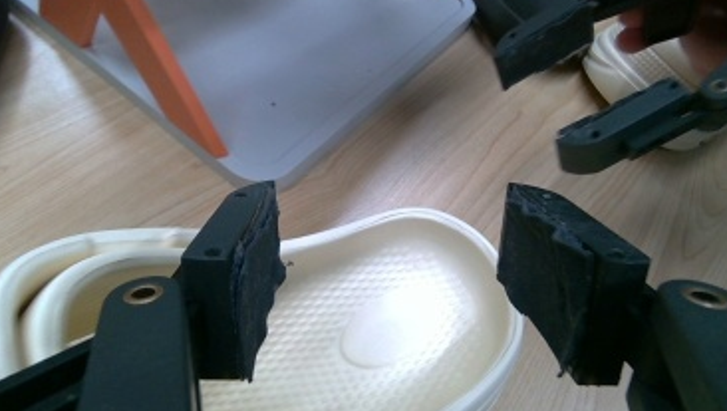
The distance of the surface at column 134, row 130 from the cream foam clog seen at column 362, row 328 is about 163 mm.
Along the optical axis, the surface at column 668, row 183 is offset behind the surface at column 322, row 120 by 39 mm.
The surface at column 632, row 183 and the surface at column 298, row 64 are 224 mm apart.
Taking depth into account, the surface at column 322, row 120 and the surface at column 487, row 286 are 133 mm apart.
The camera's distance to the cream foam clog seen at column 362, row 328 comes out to 163 mm.
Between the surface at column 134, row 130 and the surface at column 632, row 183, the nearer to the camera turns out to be the surface at column 134, row 130.
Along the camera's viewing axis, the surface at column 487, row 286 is 166 mm out.
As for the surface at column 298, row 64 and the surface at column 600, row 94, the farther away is the surface at column 600, row 94.
